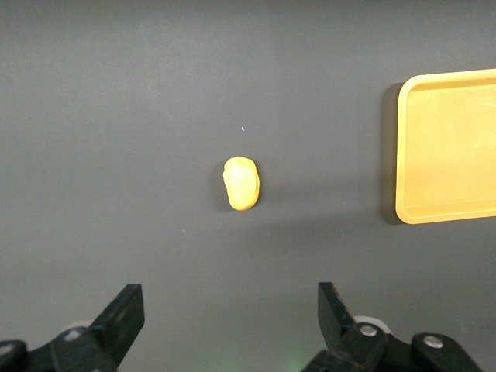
**tcp to the potato along the approach axis, how far
Tell me briefly.**
The potato lies ahead of the gripper tips, along the gripper axis, by 34.3 cm.

